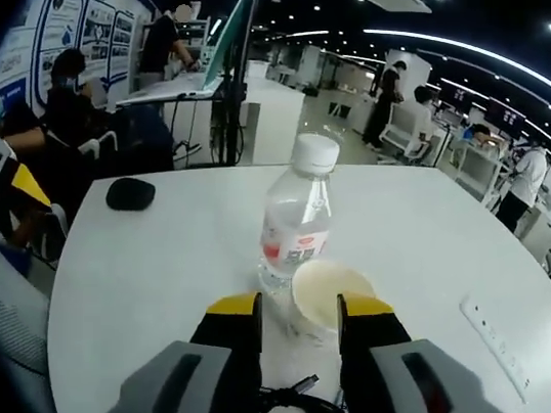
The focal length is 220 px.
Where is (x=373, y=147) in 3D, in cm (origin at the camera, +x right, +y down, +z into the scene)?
(152.3, -93.1, 306.7)

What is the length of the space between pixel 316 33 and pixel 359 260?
5.82m

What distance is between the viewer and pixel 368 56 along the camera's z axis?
4099mm

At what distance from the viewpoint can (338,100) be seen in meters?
4.45

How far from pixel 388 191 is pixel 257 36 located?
5.48m

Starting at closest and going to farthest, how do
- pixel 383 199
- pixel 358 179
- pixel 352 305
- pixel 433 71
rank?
pixel 352 305 < pixel 383 199 < pixel 358 179 < pixel 433 71

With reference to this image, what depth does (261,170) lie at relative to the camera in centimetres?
46.4

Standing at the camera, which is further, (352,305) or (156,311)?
(156,311)

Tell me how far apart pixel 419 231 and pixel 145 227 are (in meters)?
0.49

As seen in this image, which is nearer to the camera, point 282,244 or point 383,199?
point 282,244

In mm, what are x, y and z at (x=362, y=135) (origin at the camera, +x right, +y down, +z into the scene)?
(1567, -1313, 3593)

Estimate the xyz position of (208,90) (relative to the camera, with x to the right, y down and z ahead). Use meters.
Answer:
(-0.169, -0.278, 0.454)

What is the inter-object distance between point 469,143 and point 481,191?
470mm

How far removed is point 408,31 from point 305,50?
253.6cm

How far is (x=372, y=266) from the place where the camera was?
28.7 cm

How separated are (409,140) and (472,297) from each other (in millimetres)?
2507

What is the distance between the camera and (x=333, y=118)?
14.791 feet

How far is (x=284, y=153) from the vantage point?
2.06 m

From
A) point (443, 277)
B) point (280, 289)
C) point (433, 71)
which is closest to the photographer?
point (280, 289)

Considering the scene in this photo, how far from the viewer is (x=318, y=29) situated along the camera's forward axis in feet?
13.01

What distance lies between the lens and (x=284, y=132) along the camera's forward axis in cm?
191.8

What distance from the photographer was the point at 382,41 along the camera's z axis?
3694mm

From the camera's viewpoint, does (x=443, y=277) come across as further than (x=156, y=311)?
Yes
